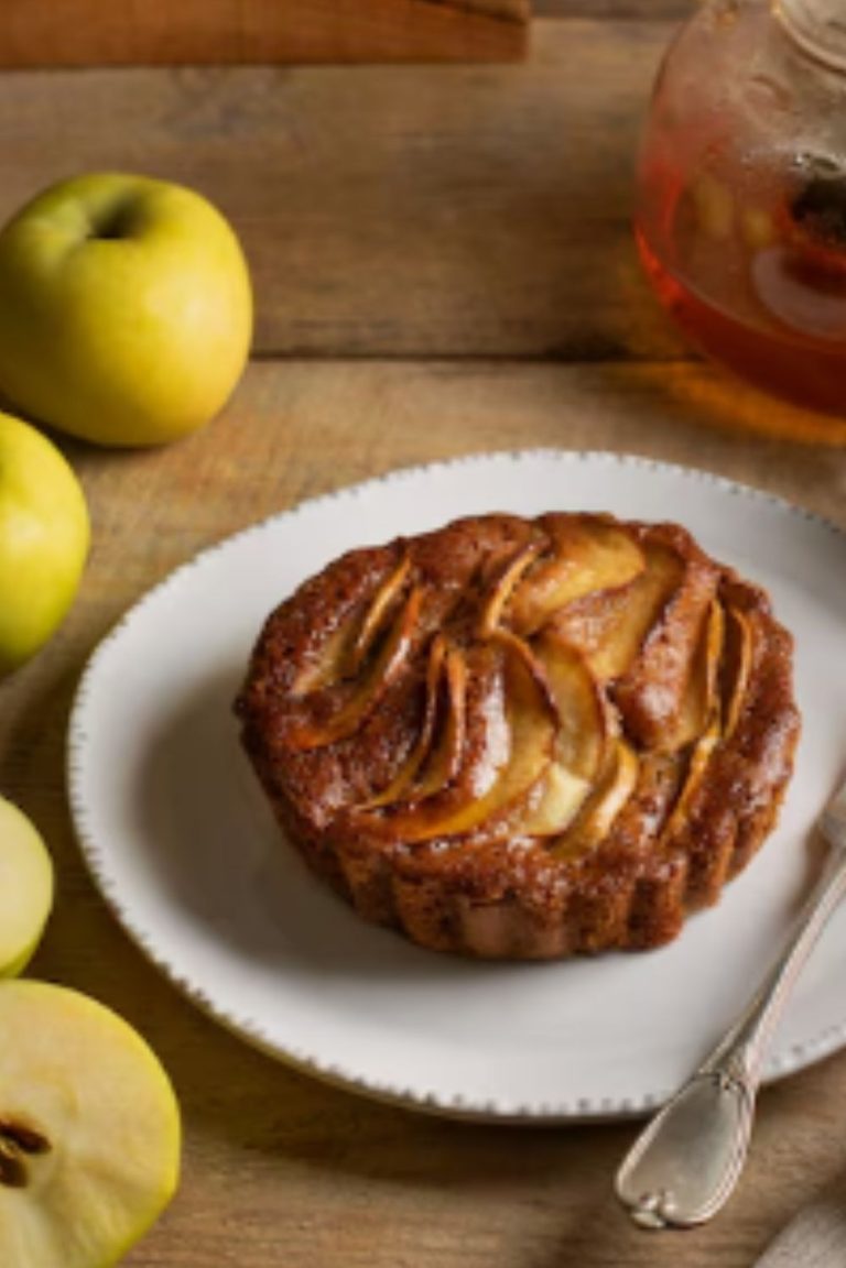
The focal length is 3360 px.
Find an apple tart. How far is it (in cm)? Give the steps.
Location: (525, 731)
Edge pixels: (243, 731), (795, 731)
Span in the image = 795 - 243 = 552 px
Actual span ≈ 13.1 cm
Distance from the camera = focal length · actual span / span in the image = 3360 · 13.1 / 552 = 79.7 cm
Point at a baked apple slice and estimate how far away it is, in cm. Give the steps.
Location: (434, 732)
Edge pixels: (411, 800), (459, 649)
Span in the image = √((459 - 411)² + (800 - 649)²) = 158 px
Actual span ≈ 3.7 cm
Distance from the camera = focal length · actual span / span in the image = 3360 · 3.7 / 158 = 78.7 cm
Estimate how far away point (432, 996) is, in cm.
78.6
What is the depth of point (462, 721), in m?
0.795
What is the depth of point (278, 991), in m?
0.786
